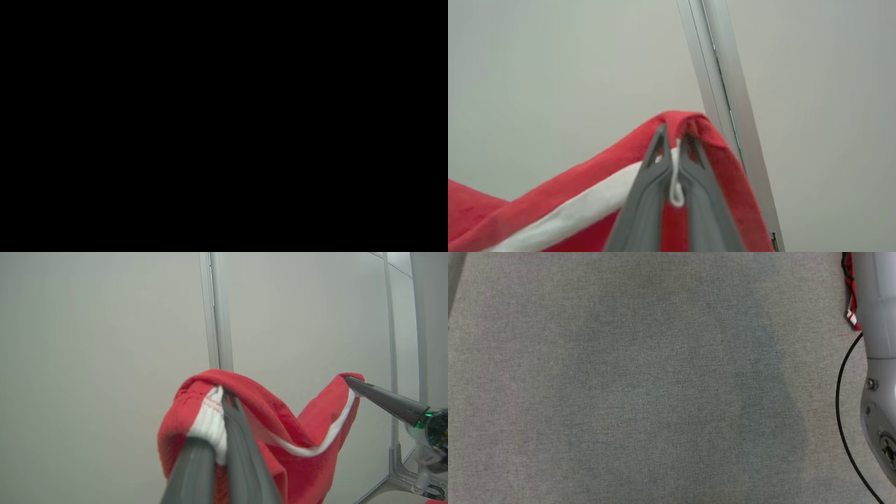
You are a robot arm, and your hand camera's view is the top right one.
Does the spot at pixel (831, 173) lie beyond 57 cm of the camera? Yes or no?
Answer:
no
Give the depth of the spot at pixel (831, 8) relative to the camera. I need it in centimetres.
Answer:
about 31.0 cm
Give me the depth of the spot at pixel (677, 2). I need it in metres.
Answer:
about 0.383 m
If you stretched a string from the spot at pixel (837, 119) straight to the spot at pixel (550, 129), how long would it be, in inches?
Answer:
about 20.8 in
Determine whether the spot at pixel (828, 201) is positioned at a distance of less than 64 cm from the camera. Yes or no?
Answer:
yes
